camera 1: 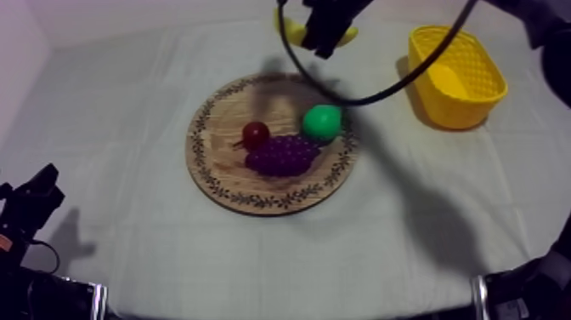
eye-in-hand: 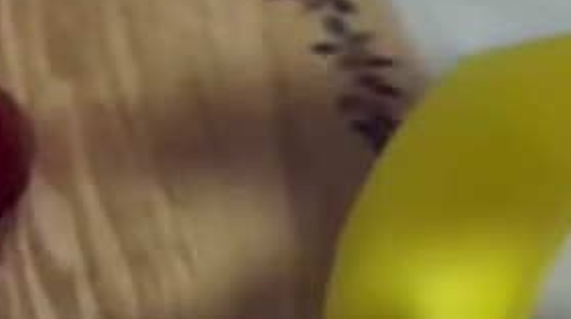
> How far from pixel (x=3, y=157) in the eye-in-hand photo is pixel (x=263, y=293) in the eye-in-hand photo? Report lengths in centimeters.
10.0 centimeters
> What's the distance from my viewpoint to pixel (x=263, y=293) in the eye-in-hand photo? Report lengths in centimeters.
27.0 centimeters
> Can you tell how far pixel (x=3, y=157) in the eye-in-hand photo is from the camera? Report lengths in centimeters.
24.7 centimeters
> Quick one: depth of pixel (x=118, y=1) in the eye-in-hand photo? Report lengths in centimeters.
28.6 centimeters
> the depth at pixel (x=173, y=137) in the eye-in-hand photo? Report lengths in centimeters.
28.0 centimeters
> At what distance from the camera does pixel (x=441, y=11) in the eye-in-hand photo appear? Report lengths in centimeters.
29.5 centimeters
